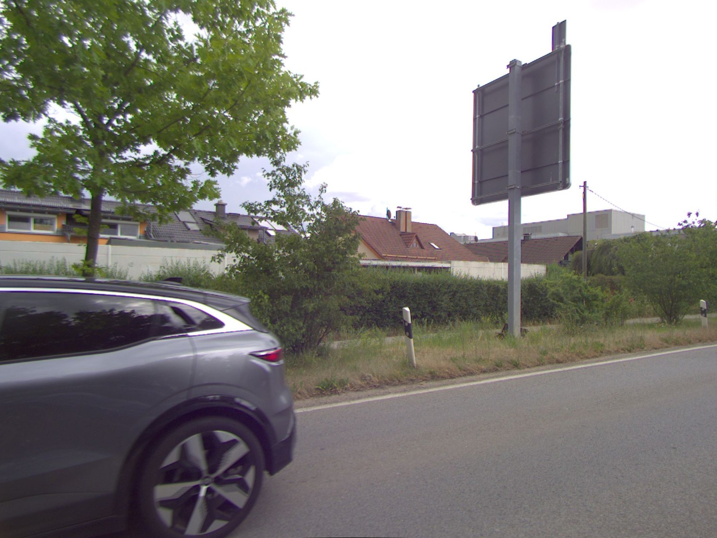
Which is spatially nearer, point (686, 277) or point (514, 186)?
point (514, 186)

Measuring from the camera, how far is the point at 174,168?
6.87 m

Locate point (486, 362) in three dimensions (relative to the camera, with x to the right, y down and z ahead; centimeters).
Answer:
(220, 155, 759)

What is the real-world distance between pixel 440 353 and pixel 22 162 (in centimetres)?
697

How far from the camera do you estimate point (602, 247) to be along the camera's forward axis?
101 ft

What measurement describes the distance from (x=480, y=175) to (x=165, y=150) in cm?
994

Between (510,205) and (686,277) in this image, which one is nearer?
(510,205)

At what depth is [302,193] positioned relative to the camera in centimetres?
847

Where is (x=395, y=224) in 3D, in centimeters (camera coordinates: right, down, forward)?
(366, -425, 4408)

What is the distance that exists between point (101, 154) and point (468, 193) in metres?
10.7

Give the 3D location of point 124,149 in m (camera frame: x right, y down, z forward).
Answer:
(-3.44, -1.68, 6.50)

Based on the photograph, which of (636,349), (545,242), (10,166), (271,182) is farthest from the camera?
(545,242)

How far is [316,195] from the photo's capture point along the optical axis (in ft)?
26.9

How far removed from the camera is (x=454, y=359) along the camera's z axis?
24.6 ft

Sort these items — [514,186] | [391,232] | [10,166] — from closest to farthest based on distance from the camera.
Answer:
[10,166], [514,186], [391,232]

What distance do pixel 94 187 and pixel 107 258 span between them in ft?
19.7

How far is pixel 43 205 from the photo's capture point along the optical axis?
72.5 feet

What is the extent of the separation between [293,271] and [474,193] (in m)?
8.44

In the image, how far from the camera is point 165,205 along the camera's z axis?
6.65 metres

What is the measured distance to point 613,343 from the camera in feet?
32.3

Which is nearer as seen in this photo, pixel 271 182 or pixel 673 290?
pixel 271 182

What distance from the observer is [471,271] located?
18.4m

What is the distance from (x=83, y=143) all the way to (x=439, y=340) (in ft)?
27.5
